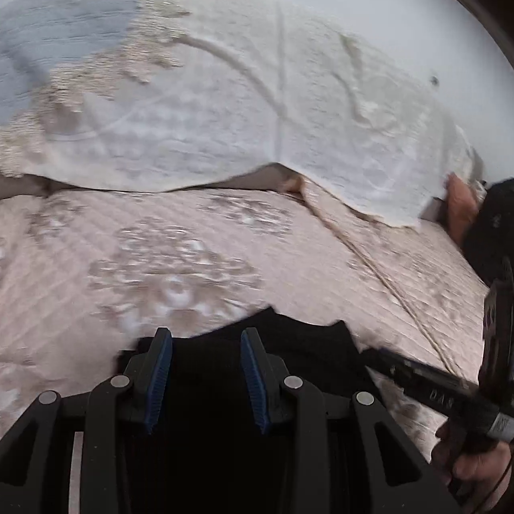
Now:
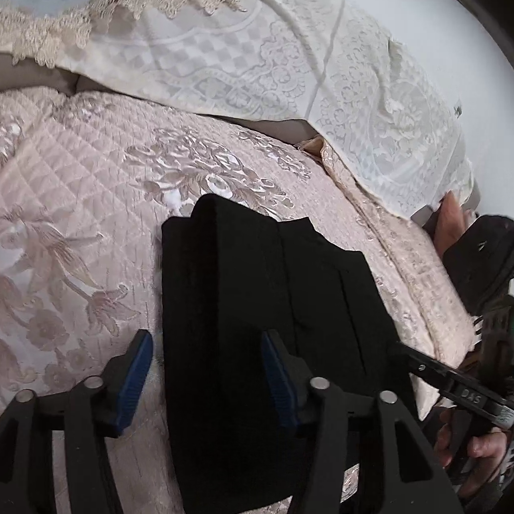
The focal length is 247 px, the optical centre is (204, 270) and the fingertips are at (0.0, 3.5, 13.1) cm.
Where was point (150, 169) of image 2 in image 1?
[110, 289]
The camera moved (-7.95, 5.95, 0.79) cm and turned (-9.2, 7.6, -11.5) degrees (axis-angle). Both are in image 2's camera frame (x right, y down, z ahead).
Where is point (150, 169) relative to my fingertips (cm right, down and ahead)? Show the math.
Same point in image 1: (110, 289)
Lens distortion: small
Without the rotation = (110, 289) rotated by (9.2, -7.6, 11.5) degrees = (72, 225)
Shift in x = 72 - 150 = -78 px
Pixels from centre = 72 - 204 = -132 px
Depth = (focal length × move right - pixels from centre × move ahead) / shift = (247 × (-7.95) - (-132) × 0.79) / (-78) = (-1963.65 - (-104.28)) / (-78) = -1859.37 / (-78) = 23.8 cm
Right of the camera ≈ -5.6 cm
Down from the camera ≈ -10.6 cm
Offset = (right, down, depth) - fingertips = (-5.6, -10.6, 23.8) - (0.0, 3.5, 13.1) = (-5.6, -14.1, 10.7) cm
Between the fingers? no
